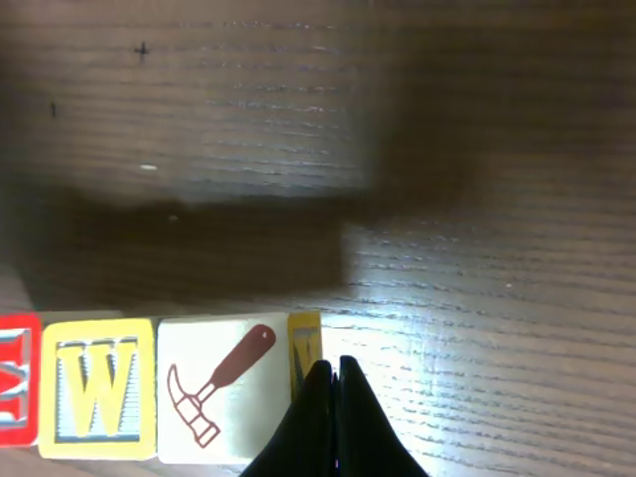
As far as I can tell, the spot at (44, 436) is 9 centimetres from the camera.
As far as I can tell, the spot at (219, 251) is 14 centimetres from the camera.
As far as I can tell, the spot at (504, 130) is 12 centimetres from the camera.
As far as I can tell, the spot at (508, 276) is 12 centimetres from the camera.
